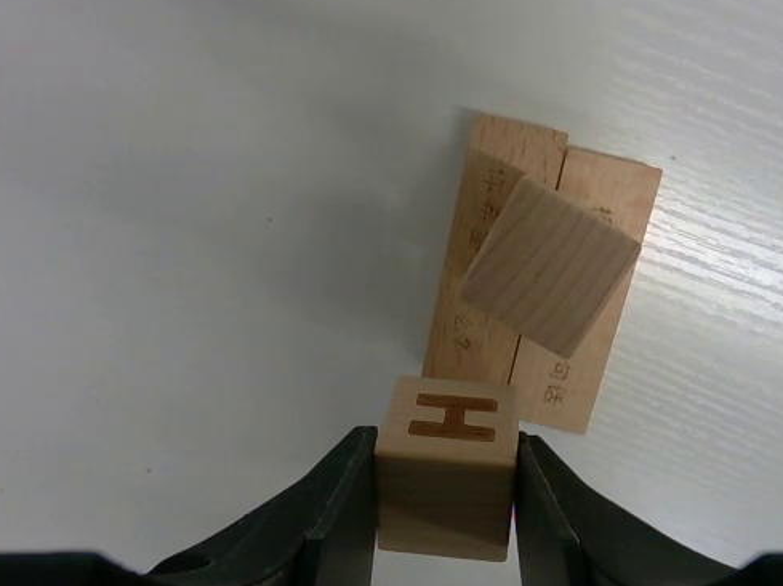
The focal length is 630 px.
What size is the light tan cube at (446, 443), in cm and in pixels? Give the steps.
Real span: about 3.9 cm
Endpoints: (436, 555), (452, 381)
Span in the image = sqrt((452 - 436)^2 + (555 - 381)^2) = 175 px
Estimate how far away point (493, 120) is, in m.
0.16
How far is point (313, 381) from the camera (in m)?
0.20
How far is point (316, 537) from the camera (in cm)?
8.4
